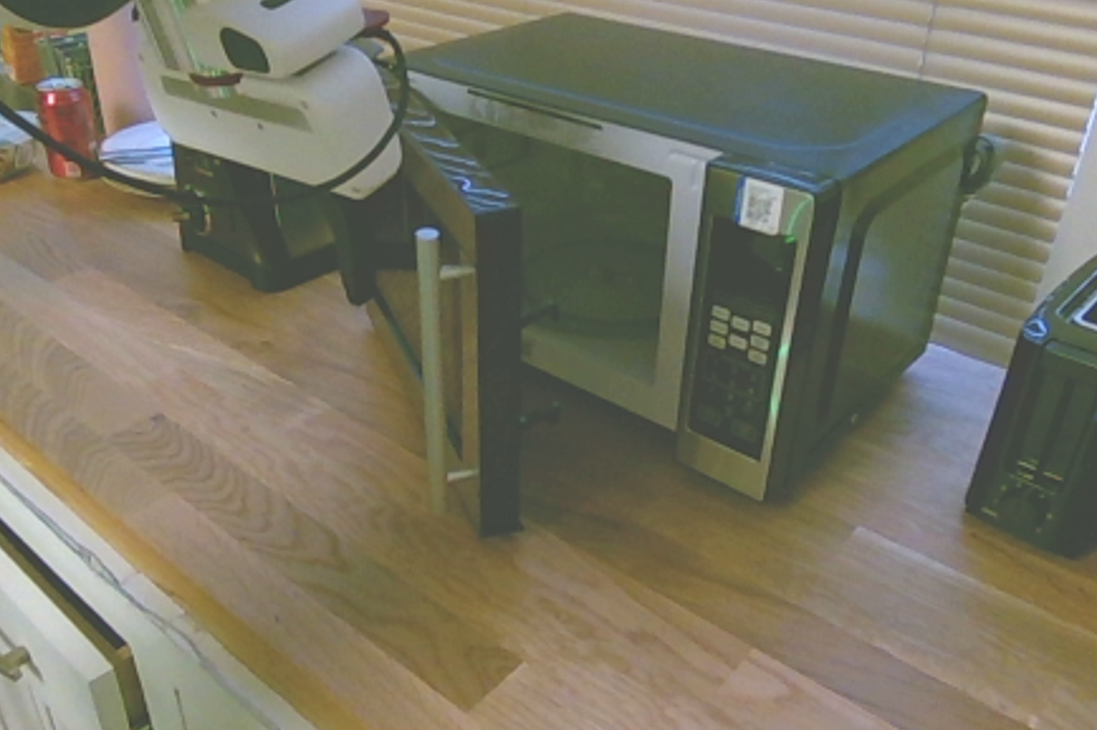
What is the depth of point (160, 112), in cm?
65.2
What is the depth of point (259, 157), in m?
0.60
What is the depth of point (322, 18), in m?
0.52
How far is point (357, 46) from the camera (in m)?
0.54
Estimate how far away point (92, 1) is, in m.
0.45
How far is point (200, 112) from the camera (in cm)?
61.8
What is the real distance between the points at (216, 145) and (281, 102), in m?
0.09
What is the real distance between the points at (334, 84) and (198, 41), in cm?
7.6
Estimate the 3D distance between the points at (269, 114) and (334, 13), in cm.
8.0
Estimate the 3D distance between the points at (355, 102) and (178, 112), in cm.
16.5
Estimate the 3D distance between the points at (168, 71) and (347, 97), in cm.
15.8
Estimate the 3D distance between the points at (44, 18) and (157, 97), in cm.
19.4
